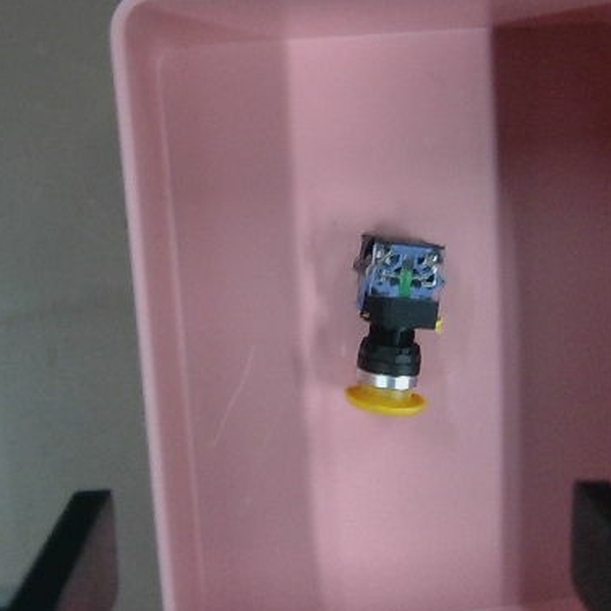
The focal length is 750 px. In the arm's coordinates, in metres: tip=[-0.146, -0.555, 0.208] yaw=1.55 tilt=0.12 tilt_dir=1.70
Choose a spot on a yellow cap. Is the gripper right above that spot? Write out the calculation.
Yellow cap: pixel (373, 399)
Going straight down, the gripper lands at: (259, 312)
Offset right in the image ≈ 0.048 m
Offset up in the image ≈ -0.036 m
Image right, in the arm's axes = (cos(yaw), sin(yaw)) = (cos(1.55), sin(1.55)) = (0.021, 1.000)
Image up, in the arm's axes = (-sin(yaw), cos(yaw)) = (-1.000, 0.021)
Move = offset right × image right + offset up × image up = 0.048 × (0.021, 1.000) + (-0.036) × (-1.000, 0.021) = (0.037, 0.047) m
Target = tip + move = (-0.146, -0.555) + (0.037, 0.047) = (-0.109, -0.508) m
Distance to move = √(0.037² + 0.047²) = 0.060 m
Lined up (within 0.02 m)? 0.060 ≥ 0.02, so no
